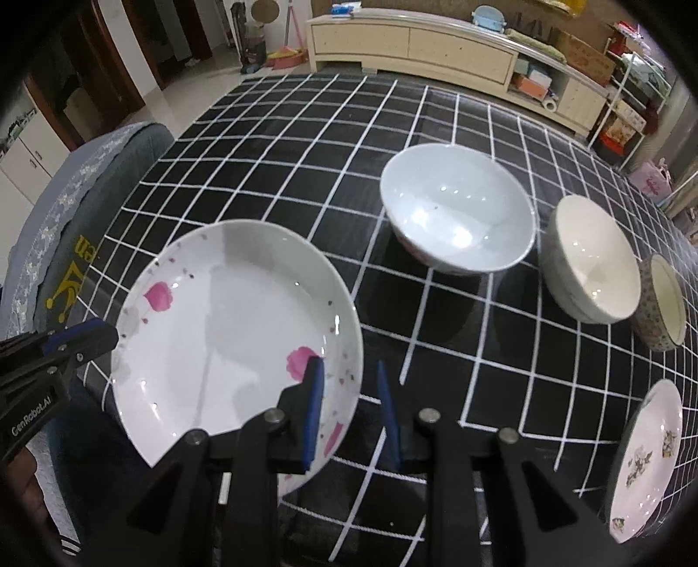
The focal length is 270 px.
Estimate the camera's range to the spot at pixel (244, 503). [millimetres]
43mm.
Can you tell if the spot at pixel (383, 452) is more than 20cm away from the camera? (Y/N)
N.
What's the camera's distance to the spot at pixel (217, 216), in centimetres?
21.6cm.
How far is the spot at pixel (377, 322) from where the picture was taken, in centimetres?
17.6cm.
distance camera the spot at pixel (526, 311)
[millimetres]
175mm.
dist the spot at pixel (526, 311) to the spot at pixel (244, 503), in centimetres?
21.1cm.
